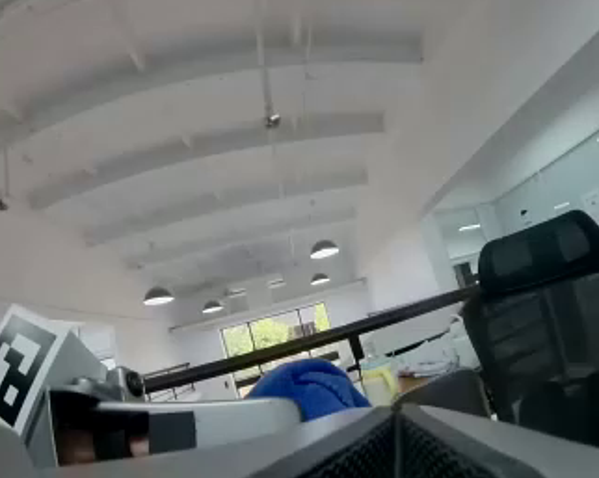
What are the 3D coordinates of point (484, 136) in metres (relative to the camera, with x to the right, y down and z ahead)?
(1.509, -0.938, 2.007)

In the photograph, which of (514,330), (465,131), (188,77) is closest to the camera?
(514,330)

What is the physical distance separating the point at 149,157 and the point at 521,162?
5.444 metres

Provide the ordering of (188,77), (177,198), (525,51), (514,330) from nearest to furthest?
(514,330)
(525,51)
(188,77)
(177,198)

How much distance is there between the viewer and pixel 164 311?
715.9 cm

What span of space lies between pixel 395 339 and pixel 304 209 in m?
4.443

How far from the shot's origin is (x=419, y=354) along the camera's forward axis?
1.145 m

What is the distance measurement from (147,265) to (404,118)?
17.976ft

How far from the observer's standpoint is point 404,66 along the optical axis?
9.714 feet

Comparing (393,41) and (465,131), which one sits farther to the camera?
(393,41)

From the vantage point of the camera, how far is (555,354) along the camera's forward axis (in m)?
0.469

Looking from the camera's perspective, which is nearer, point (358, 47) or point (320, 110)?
point (358, 47)

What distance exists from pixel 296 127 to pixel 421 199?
2.004m

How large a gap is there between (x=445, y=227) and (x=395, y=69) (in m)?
2.585

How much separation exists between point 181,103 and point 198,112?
24.8 centimetres

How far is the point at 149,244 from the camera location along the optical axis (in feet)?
18.474

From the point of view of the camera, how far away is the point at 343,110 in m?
3.757

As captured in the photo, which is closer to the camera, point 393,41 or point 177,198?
point 393,41

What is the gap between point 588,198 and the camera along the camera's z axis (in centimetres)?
234.4

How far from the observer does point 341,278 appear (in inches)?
254.78

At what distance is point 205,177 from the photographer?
4.569m

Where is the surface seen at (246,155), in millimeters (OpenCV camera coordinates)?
(-799, -1214, 4275)

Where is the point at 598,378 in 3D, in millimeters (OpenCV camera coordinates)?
(681, 331, 365)
